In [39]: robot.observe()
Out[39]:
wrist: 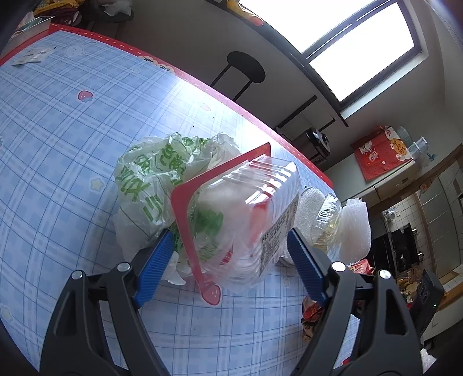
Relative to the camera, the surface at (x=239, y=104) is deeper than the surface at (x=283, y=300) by 102.4cm.
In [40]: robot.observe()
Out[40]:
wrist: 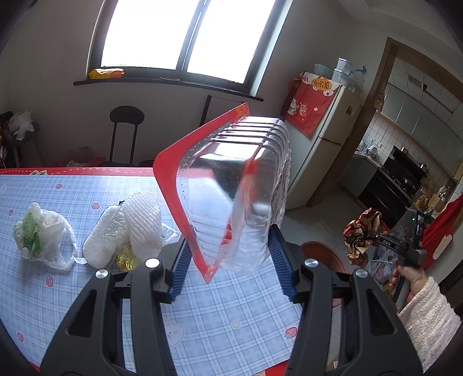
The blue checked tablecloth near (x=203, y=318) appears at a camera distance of 27.3cm.
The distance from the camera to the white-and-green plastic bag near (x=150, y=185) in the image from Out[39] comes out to 10.6cm.
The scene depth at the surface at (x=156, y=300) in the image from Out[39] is 13.1cm.
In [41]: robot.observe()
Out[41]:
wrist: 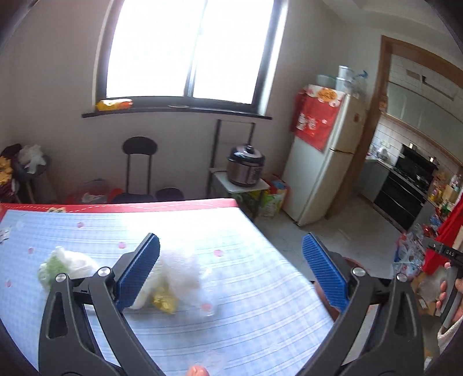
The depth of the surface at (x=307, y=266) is 131.0cm.
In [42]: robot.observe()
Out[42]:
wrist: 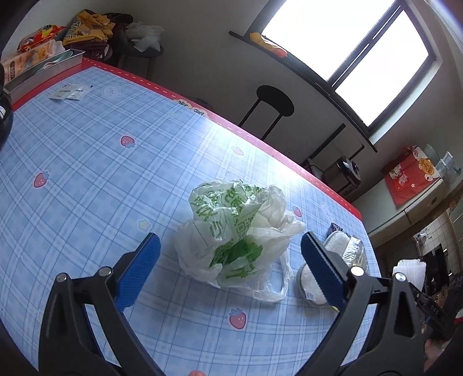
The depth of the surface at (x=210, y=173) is 30.6cm.
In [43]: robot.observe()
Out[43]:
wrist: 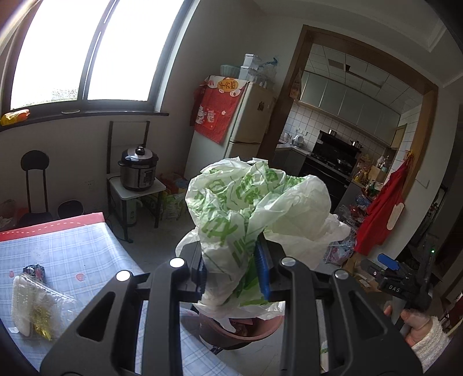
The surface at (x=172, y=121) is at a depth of 151.7cm.
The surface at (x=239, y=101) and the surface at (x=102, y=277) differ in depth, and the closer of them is the surface at (x=102, y=277).
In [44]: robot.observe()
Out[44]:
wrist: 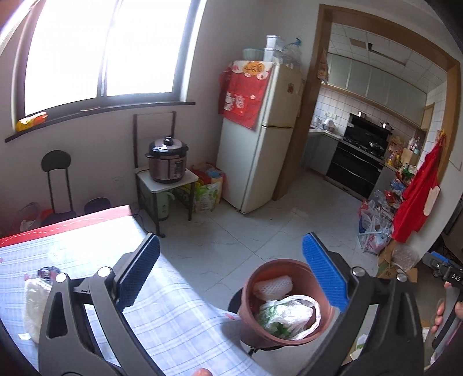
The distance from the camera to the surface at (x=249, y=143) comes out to 142.3cm.
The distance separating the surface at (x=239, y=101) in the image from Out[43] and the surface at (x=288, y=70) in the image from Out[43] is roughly 73.1cm.
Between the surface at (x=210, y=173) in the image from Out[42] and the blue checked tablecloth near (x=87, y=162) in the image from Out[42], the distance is 20.7cm.
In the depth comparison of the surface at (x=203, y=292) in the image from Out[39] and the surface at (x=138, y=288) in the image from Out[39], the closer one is the surface at (x=138, y=288) in the image from Out[39].
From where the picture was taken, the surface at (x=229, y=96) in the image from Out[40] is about 138.1cm away.
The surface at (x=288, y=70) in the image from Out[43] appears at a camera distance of 145.6cm.
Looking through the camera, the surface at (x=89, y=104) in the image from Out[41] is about 81.3cm away.
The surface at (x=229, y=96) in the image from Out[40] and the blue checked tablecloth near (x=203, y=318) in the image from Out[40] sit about 150.5cm from each other.
